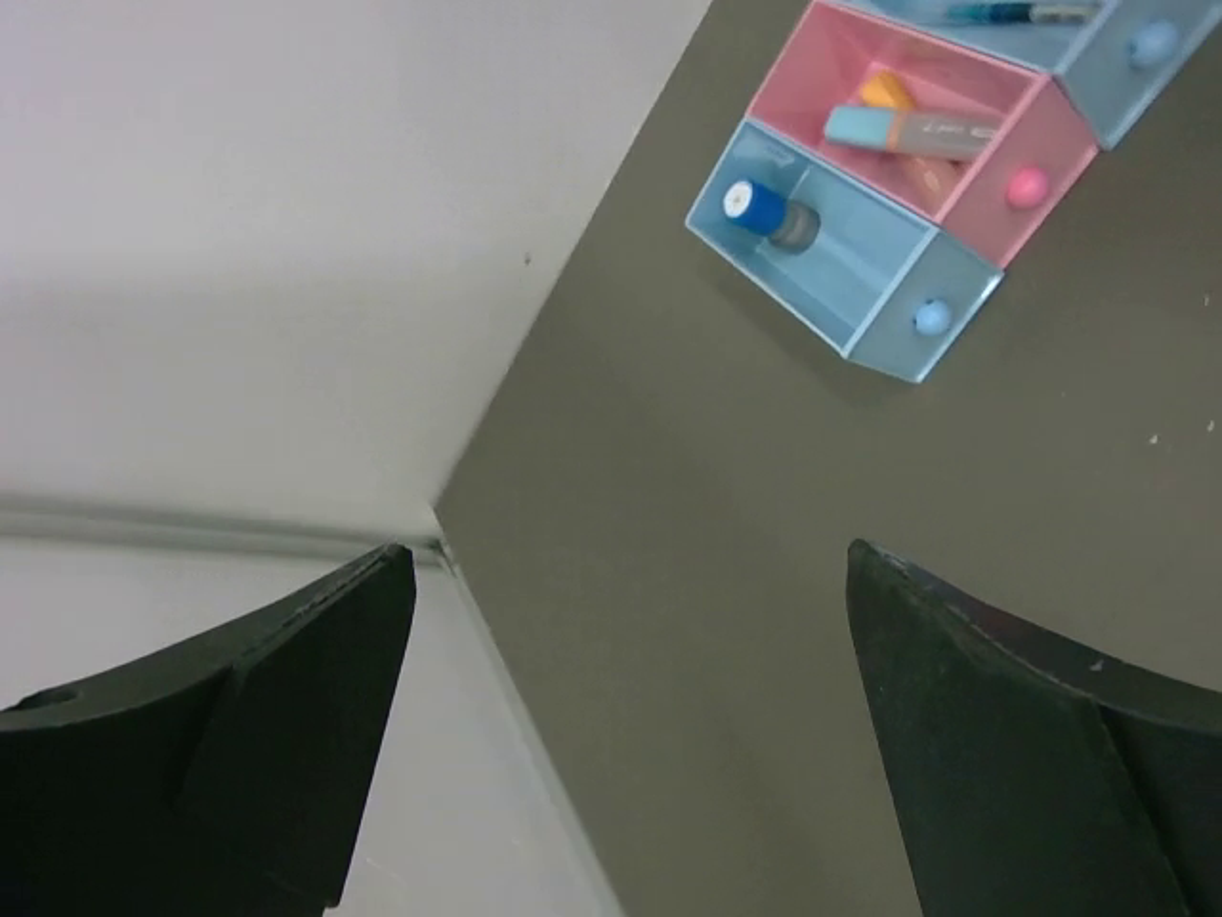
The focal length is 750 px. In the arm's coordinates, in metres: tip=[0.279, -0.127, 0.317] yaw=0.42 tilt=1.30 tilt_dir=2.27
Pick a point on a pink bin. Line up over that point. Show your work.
Pink bin: pixel (1041, 148)
Spot straight below the gripper: (1085, 637)
Gap right in the image ≈ 0.036 m (measured in the arm's xy plane; from this camera angle, the point appears left of the landing spot)
Gap up in the image ≈ 0.222 m
Image right, in the arm's axes = (cos(yaw), sin(yaw)) = (cos(0.42), sin(0.42)) = (0.913, 0.408)
Image up, in the arm's axes = (-sin(yaw), cos(yaw)) = (-0.408, 0.913)
Move = gap right * image right + gap up * image up = 0.036 * (0.913, 0.408) + 0.222 * (-0.408, 0.913) = (-0.058, 0.217) m
New position = tip + move = (0.279, -0.127) + (-0.058, 0.217) = (0.221, 0.090) m
Length of the move = sqrt((-0.058)^2 + 0.217^2) = 0.225 m
Already lined up (within 0.02 m)? 0.225 >= 0.02, so no
